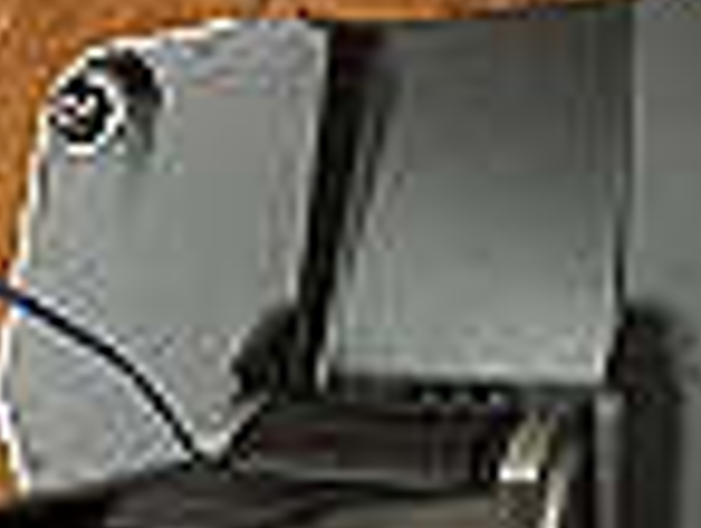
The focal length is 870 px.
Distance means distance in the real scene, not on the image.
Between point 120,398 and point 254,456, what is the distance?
273 millimetres

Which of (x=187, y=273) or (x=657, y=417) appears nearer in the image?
(x=657, y=417)

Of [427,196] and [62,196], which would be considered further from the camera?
[62,196]

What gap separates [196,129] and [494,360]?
9.65 inches

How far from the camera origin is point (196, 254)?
56.5 cm

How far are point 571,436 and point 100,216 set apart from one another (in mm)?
376

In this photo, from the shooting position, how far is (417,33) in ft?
1.798

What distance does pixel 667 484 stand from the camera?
37.7 centimetres

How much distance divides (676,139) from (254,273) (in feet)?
0.859

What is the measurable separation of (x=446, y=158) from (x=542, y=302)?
0.111 metres

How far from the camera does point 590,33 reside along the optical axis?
1.587ft

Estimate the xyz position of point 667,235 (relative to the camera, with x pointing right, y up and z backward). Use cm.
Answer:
(15.4, 1.5, -40.5)

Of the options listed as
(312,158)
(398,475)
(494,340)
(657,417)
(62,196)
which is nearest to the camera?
(398,475)

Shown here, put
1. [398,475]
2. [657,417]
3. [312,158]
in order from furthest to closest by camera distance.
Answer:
[312,158]
[657,417]
[398,475]

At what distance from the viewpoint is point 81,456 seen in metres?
0.606

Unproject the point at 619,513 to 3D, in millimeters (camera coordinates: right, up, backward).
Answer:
(121, -114, -374)

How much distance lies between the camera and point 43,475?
615 millimetres

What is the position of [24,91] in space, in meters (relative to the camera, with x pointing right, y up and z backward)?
(-0.342, 0.185, -1.040)

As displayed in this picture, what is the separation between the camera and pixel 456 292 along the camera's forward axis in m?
0.492

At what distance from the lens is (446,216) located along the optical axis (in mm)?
508

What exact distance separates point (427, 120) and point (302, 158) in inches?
3.07

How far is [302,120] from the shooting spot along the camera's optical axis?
0.542 m

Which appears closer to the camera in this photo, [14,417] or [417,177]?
[417,177]
